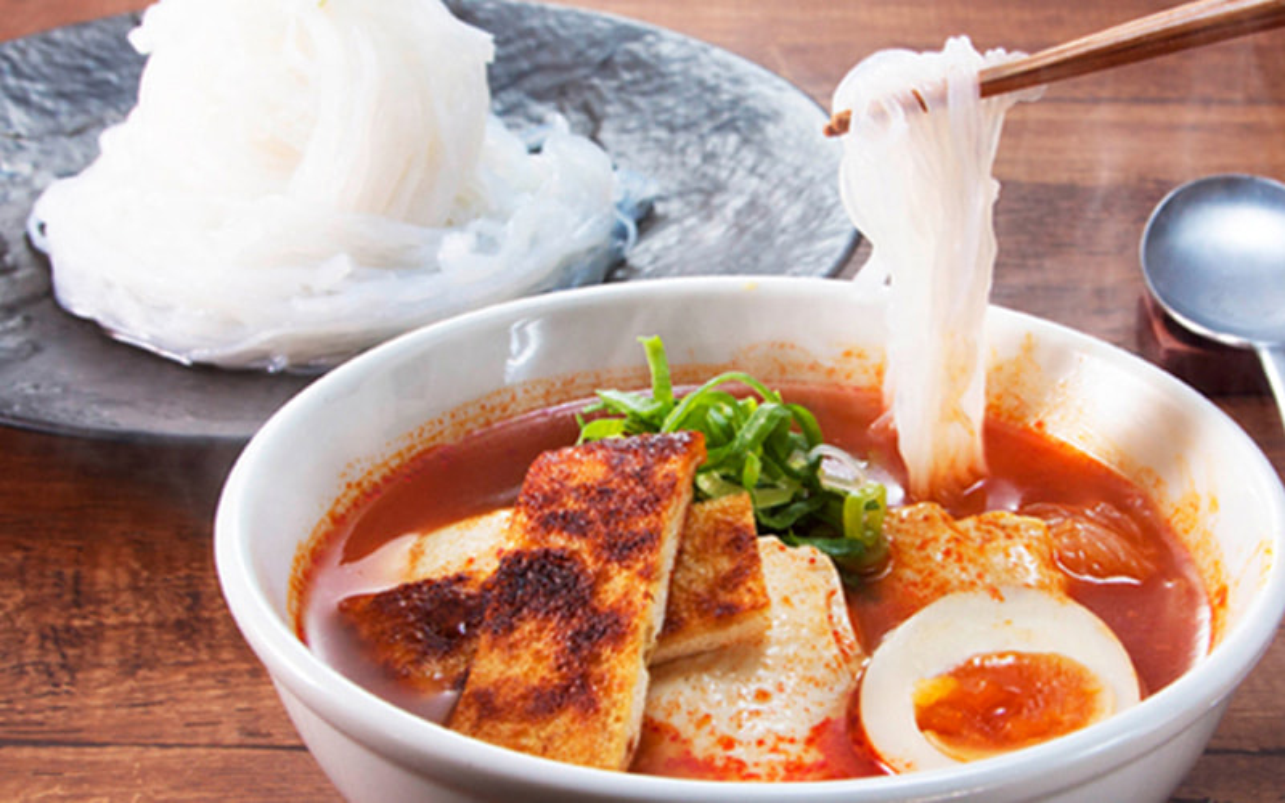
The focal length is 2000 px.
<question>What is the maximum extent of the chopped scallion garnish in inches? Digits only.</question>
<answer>2.4</answer>
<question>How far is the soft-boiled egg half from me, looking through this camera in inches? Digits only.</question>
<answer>13.3</answer>
